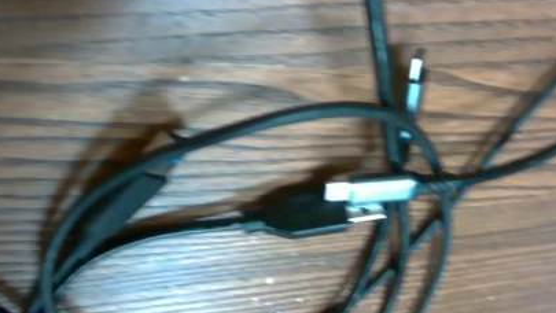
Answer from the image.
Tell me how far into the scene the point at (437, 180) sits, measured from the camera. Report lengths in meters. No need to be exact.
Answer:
0.17 m, roughly.
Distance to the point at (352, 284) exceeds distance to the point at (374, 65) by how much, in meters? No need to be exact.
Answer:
Depth difference is 0.04 m.
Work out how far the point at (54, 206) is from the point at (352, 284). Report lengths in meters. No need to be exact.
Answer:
My estimate is 0.12 m.
